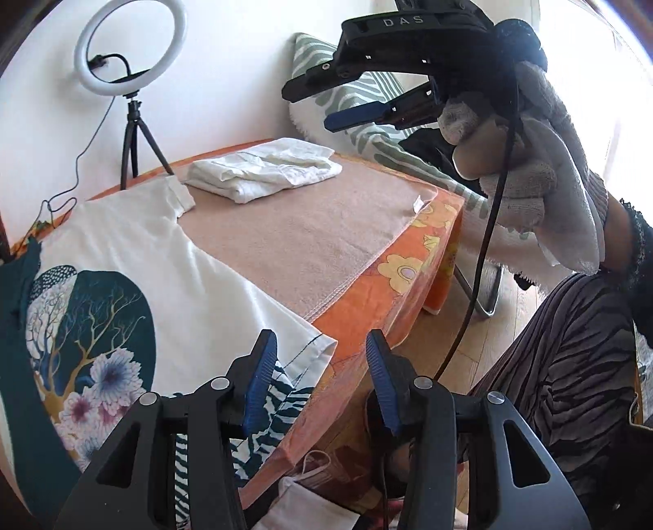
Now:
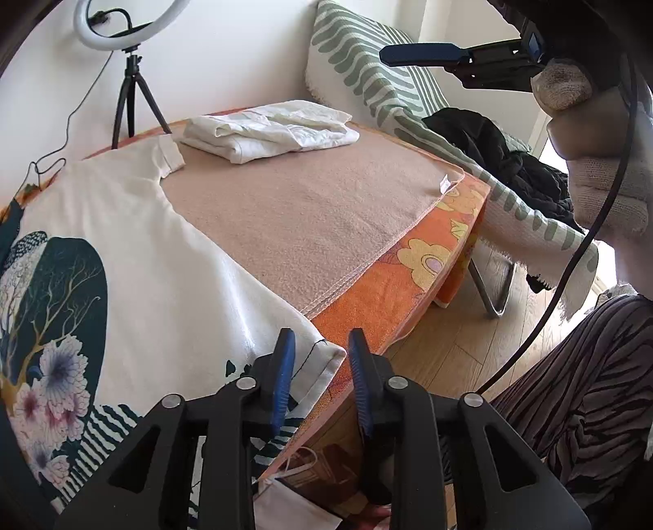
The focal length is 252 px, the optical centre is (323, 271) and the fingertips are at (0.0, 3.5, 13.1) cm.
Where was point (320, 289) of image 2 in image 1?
[319, 298]
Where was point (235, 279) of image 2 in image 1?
[256, 297]
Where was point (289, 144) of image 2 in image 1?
[283, 183]
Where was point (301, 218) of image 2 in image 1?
[299, 247]
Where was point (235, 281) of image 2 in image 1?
[257, 299]
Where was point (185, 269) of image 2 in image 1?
[216, 291]
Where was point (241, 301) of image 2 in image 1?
[264, 314]
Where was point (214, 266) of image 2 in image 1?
[239, 289]
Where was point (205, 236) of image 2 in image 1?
[226, 265]
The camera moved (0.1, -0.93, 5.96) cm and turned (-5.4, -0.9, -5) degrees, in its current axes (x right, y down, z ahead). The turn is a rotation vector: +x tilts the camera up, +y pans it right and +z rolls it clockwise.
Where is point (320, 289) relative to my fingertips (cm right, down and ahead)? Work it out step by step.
Match in image 1: (319, 298)
Lens distortion: small
With the camera's turn undone = (319, 298) rotated by (5.4, 0.9, 5) degrees = (322, 274)
Parallax in y = 274 − 289 = -15 px
Pixels from centre = 274 − 271 = 3 px
Depth = (focal length × move down − pixels from centre × move ahead) ÷ parallax = (252 × (-0.93) − 3 × 5.96) ÷ (-15) = (-234.36 − 17.88) ÷ (-15) = -252.24 ÷ (-15) = 16.8 cm
Right of the camera = (x − centre x) × depth ÷ focal length = (320 − 323) × 16.8 ÷ 252 = -0.2 cm
Down from the camera = (y − centre y) × depth ÷ focal length = (289 − 271) × 16.8 ÷ 252 = 1.2 cm
From the fingertips = (right, down, depth) − fingertips = (-0.2, 1.2, 16.8) − (0.0, 3.5, 13.1) = (-0.2, -2.3, 3.7) cm
Would closing now pinch that exact spot? no
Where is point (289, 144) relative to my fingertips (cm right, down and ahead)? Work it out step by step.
Match in image 1: (283, 183)
Lens distortion: too large to triangulate
Depth ≈ 29.2 cm
Right of the camera ≈ -4.3 cm
Down from the camera ≈ -16.3 cm
From the fingertips = (right, down, depth) − fingertips = (-4.3, -16.3, 29.2) − (0.0, 3.5, 13.1) = (-4.3, -19.8, 16.1) cm
Would closing now pinch that exact spot? no
